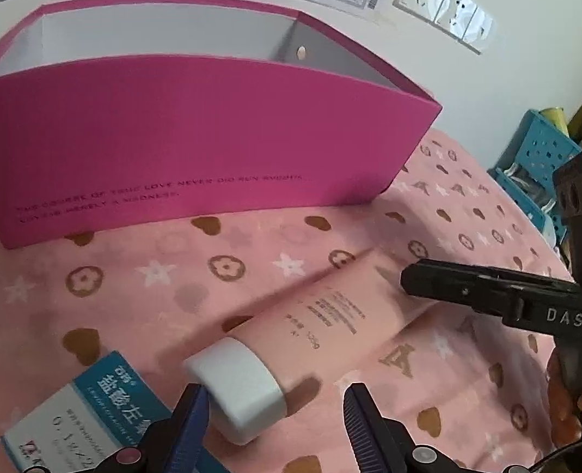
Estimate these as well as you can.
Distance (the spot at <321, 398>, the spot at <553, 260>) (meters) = 0.422
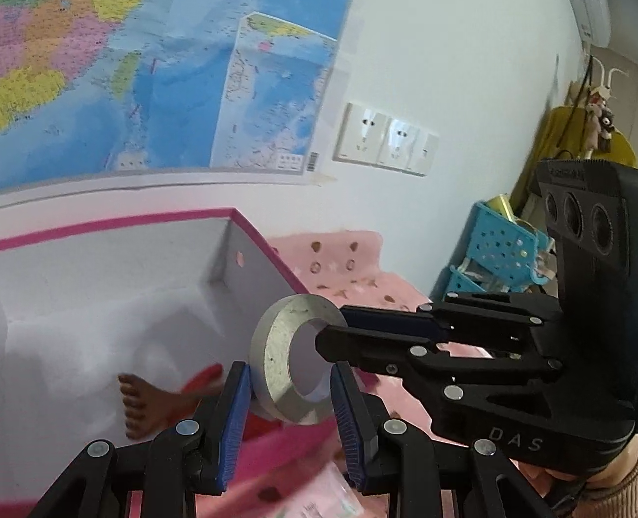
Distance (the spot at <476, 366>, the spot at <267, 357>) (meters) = 0.080
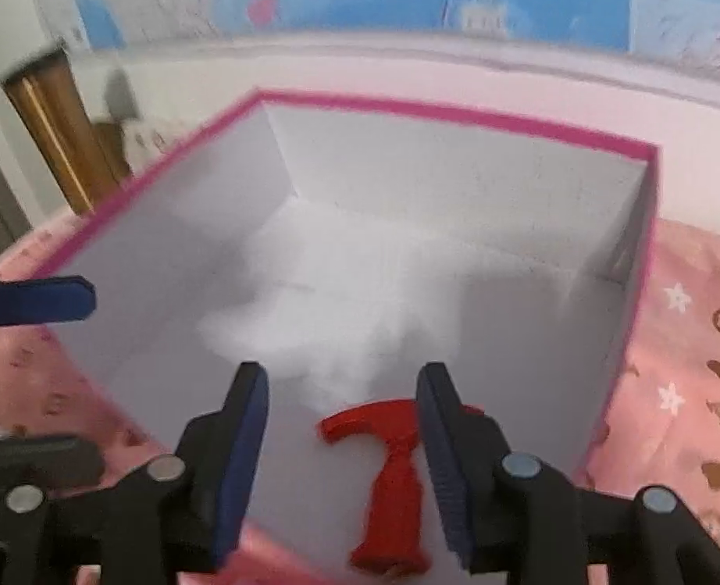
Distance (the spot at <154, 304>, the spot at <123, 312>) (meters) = 0.026
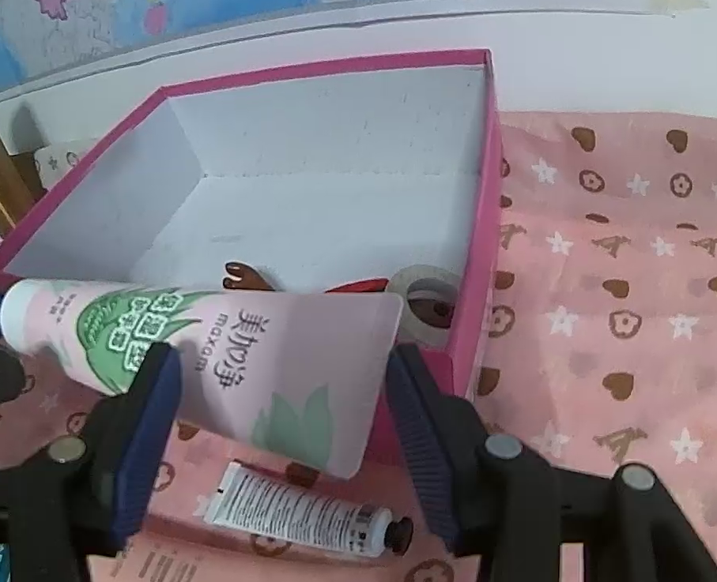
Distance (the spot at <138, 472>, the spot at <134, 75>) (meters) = 0.472
